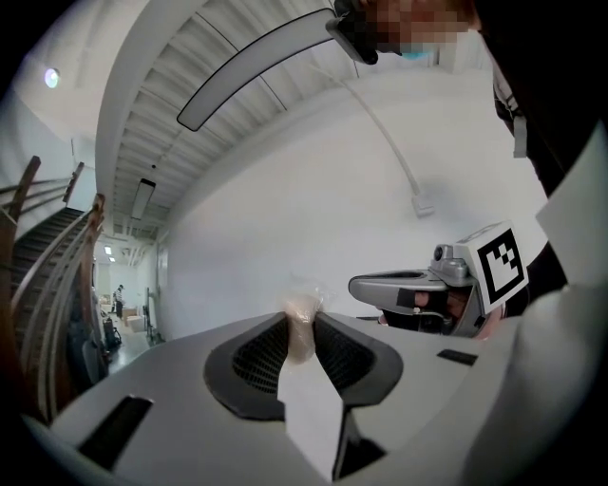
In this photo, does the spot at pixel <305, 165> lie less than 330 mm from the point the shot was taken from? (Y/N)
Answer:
N
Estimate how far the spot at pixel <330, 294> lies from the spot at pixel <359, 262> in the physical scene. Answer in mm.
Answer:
205 mm
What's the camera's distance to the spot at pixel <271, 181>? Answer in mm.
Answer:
937 mm
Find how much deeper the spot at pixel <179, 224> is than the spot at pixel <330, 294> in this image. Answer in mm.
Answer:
1130 mm
